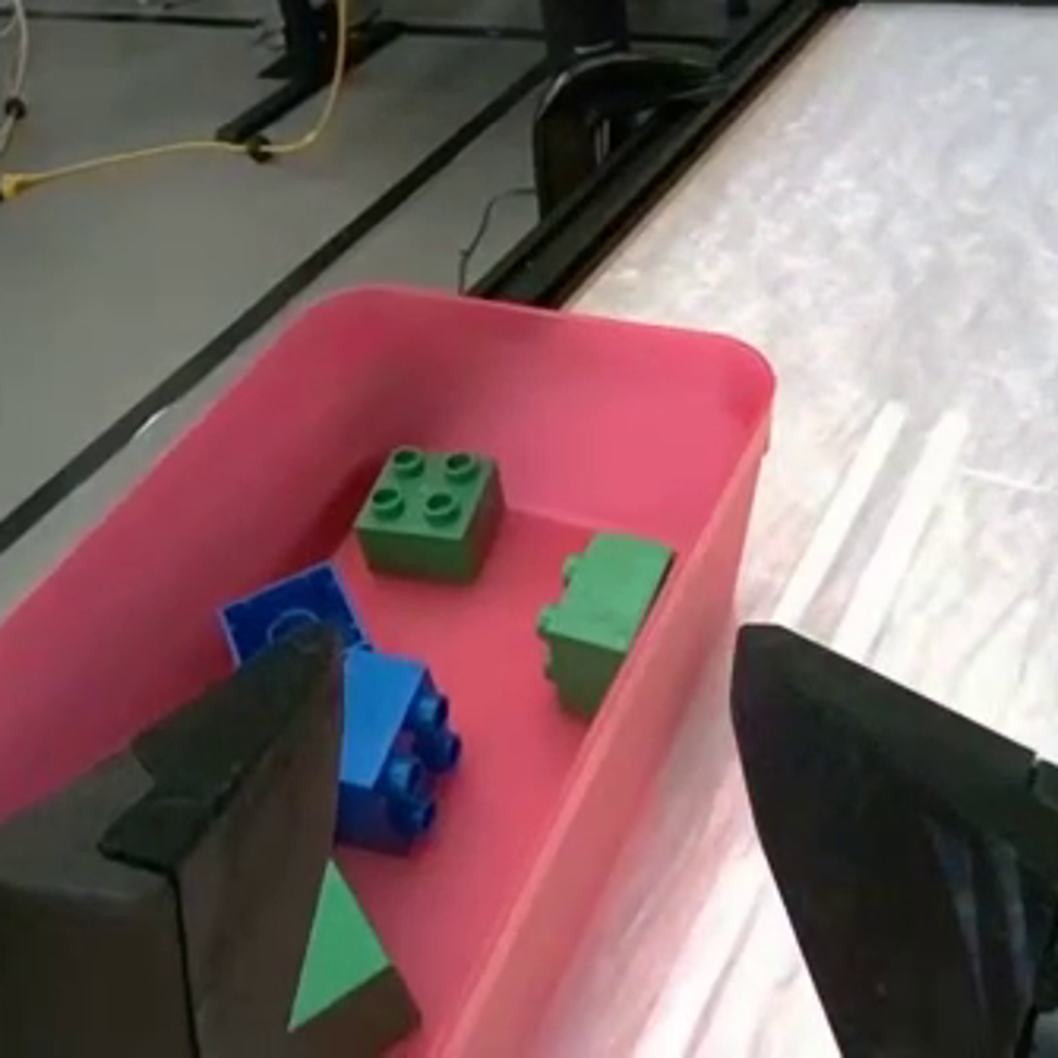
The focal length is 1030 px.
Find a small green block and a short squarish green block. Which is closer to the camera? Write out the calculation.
Small green block: at (348, 1009), depth ≈ 18.5 cm
Short squarish green block: at (431, 510), depth ≈ 27.9 cm
Comparison: 18.5 < 27.9
Closer to the camera: small green block
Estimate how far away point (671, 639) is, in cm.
19.8
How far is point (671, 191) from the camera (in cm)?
41.9
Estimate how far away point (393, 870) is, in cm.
22.9
